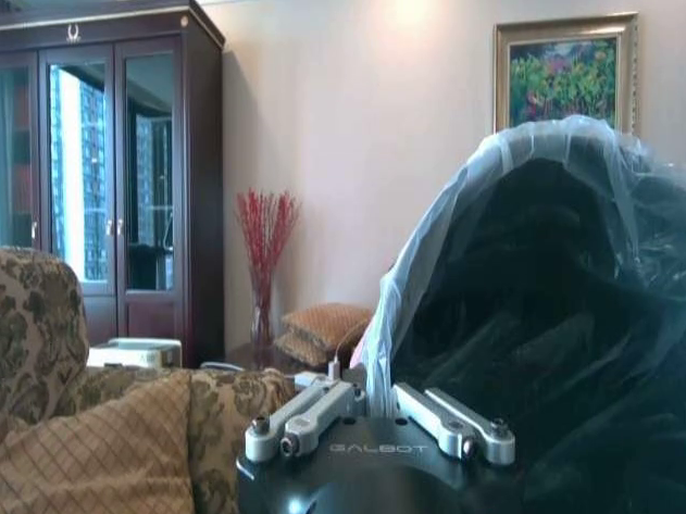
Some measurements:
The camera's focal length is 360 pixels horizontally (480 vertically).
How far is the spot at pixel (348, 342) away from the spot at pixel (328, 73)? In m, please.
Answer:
1.39 metres
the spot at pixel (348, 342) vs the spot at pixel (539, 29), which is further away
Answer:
The spot at pixel (539, 29)
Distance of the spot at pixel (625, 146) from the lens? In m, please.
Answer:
0.23 metres
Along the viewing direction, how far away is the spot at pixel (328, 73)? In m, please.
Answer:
2.35 metres
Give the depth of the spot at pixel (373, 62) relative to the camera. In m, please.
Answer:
2.30 metres
